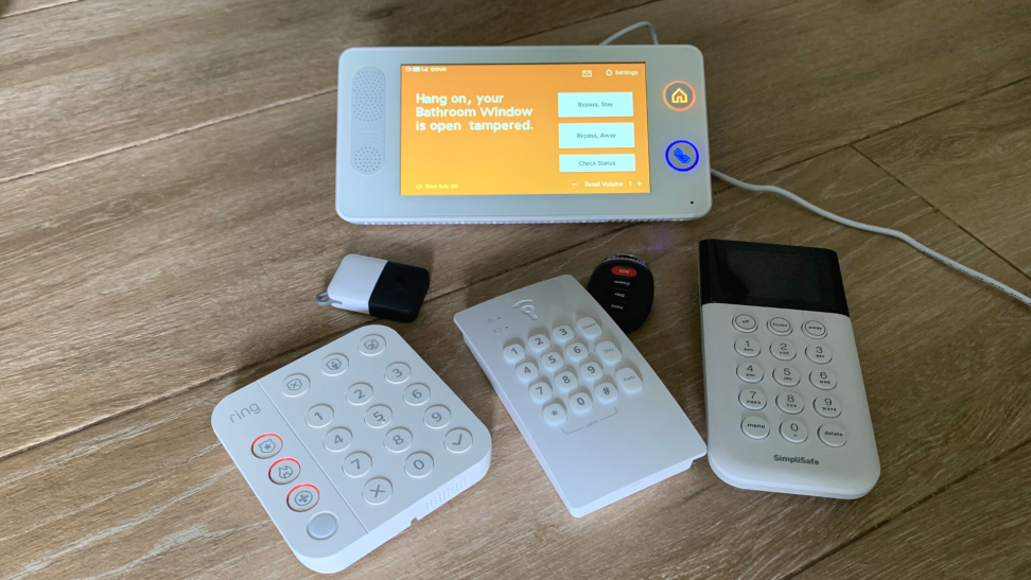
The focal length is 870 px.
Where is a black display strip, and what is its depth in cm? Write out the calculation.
Position in the image: (770, 276)
Edge pixels: (698, 266), (843, 285)
Span in the image = √((843 - 698)² + (285 - 266)²) = 146 px
Real span ≈ 8.4 cm
Depth = focal length · real span / span in the image = 870 · 8.4 / 146 = 50.1 cm
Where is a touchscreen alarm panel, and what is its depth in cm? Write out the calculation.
Position in the image: (521, 135)
Edge pixels: (339, 135), (705, 135)
Span in the image = 705 - 339 = 366 px
Real span ≈ 23.1 cm
Depth = focal length · real span / span in the image = 870 · 23.1 / 366 = 54.9 cm
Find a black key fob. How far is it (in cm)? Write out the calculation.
Position in the image: (624, 290)
Edge pixels: (611, 256), (638, 328)
Span in the image = √((638 - 611)² + (328 - 256)²) = 77 px
Real span ≈ 4.5 cm
Depth = focal length · real span / span in the image = 870 · 4.5 / 77 = 50.8 cm
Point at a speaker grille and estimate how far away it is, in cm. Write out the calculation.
Position in the image: (368, 120)
Edge pixels: (366, 174), (369, 67)
Span in the image = √((369 - 366)² + (174 - 67)²) = 107 px
Real span ≈ 6.8 cm
Depth = focal length · real span / span in the image = 870 · 6.8 / 107 = 55.3 cm
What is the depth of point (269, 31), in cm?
65.5
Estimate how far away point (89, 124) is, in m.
0.599
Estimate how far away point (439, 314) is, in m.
0.512
